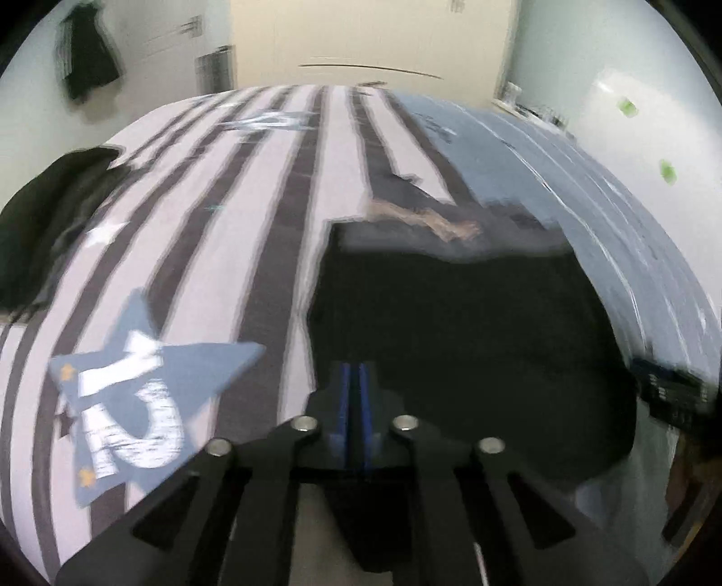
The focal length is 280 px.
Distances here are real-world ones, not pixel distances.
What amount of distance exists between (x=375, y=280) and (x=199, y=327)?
13.2 cm

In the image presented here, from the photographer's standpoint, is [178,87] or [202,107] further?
[178,87]

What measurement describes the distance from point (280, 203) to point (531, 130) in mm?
958

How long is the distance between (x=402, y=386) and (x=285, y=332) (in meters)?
0.085

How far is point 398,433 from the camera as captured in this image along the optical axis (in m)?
0.071

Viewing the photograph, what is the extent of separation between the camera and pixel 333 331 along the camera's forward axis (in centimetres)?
17.7

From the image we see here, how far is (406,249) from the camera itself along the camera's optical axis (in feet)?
0.705

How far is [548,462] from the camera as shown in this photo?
0.116 metres

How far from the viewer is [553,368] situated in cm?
15.6

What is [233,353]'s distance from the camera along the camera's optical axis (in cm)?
17.1

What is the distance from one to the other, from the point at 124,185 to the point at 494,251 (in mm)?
523

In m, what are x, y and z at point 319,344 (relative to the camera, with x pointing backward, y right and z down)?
(-0.177, -0.021, 0.031)

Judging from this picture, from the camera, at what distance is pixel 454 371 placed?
156 mm

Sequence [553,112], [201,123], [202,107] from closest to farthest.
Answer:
[201,123] → [202,107] → [553,112]

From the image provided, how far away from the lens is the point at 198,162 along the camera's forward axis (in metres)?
0.350

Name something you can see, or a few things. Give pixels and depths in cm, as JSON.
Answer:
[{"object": "striped bed cover", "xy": [253, 203], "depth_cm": 27.8}, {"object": "black garment", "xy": [474, 343], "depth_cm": 16.7}]

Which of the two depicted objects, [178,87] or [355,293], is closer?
[355,293]

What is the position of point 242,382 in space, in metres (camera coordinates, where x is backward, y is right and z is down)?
(-0.159, -0.068, 0.054)
